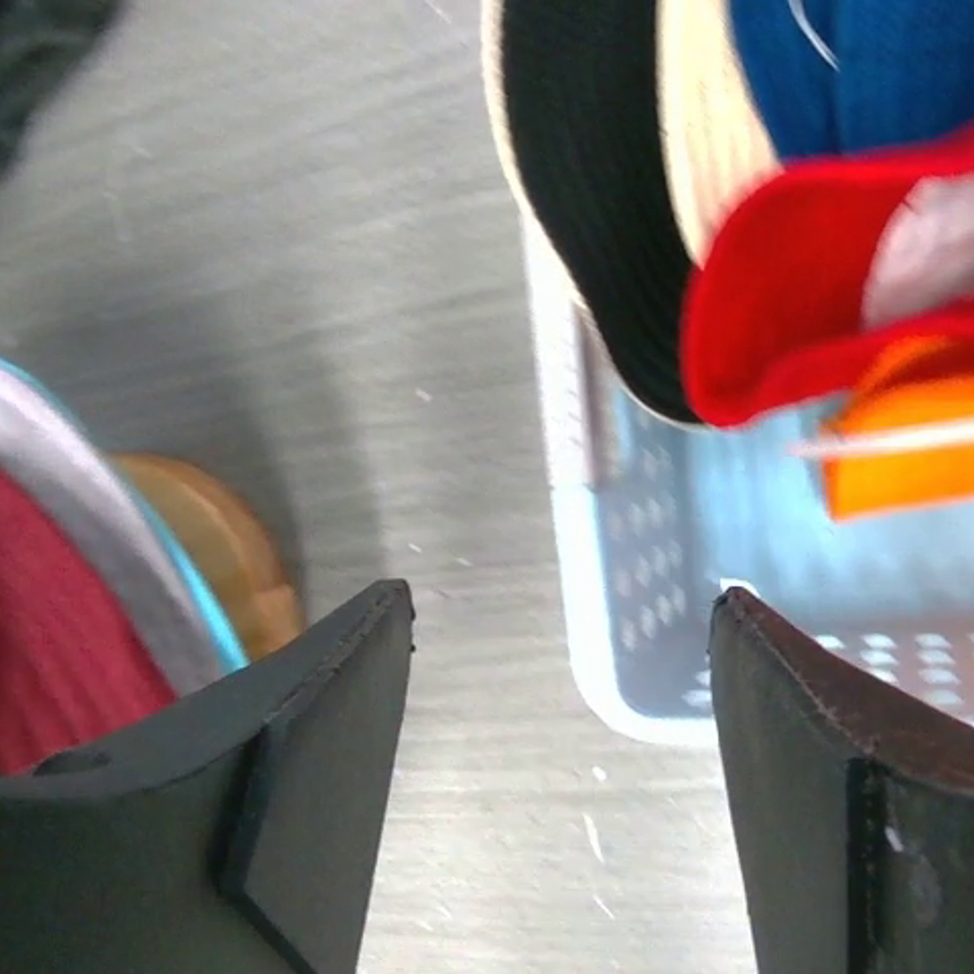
If the brim located at x=723, y=161 swapped spots with whatever lies at the centre of the frame, would the brim located at x=723, y=161 head left or right?
A) left
B) right

A

If the gripper swept sideways toward the red hat located at x=745, y=339, which of its sides, left or right, would the gripper reach first, as seen from the camera?
A) right
B) left

B

